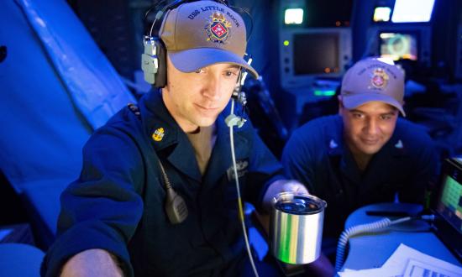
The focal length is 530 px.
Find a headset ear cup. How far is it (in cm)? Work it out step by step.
Location: (161, 65)
Edge pixels: (160, 40), (160, 87)
Size in pixels = 87 − 40 = 47 px
Physical size ≈ 9.6 cm
Distance = focal length × physical size / size in pixels = 530 × 9.6 / 47 = 108.3 cm
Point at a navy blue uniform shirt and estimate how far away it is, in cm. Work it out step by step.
Location: (346, 177)
Edge pixels: (284, 165), (438, 169)
Size in pixels = √((438 − 284)² + (169 − 165)²) = 154 px
Physical size ≈ 41.5 cm
Distance = focal length × physical size / size in pixels = 530 × 41.5 / 154 = 142.8 cm
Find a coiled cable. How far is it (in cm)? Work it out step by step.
Location: (367, 230)
Edge pixels: (337, 248), (433, 215)
Size in pixels = √((433 − 337)² + (248 − 215)²) = 102 px
Physical size ≈ 22.2 cm
Distance = focal length × physical size / size in pixels = 530 × 22.2 / 102 = 115.4 cm
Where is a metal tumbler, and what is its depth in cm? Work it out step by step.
Location: (296, 227)
Edge pixels: (295, 263), (298, 194)
Size in pixels = √((298 − 295)² + (263 − 194)²) = 69 px
Physical size ≈ 12.9 cm
Distance = focal length × physical size / size in pixels = 530 × 12.9 / 69 = 99.1 cm
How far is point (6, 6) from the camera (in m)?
1.350
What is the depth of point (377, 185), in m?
1.419
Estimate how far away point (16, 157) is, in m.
1.433
